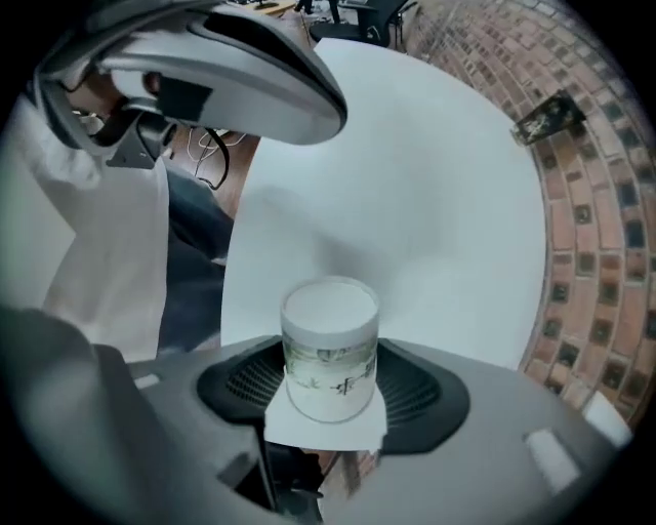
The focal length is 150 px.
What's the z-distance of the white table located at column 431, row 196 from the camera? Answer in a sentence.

Relative to the camera, the white table located at column 431, row 196 sits at a depth of 16.4 cm.

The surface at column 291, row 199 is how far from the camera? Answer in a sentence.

The surface at column 291, row 199 sits 16.1 cm from the camera.

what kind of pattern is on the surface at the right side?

a brick pattern with some dark blocks

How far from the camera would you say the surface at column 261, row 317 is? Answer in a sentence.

The range from the camera to the surface at column 261, row 317 is 16.1 cm.

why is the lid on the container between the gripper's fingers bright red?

the lid isn't red, it's white.

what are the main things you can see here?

a lidded container, table, gripper, person, brick-patterned surface

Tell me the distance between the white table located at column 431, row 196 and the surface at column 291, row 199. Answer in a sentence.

The real-world distance between the white table located at column 431, row 196 and the surface at column 291, row 199 is approximately 16.9 cm.

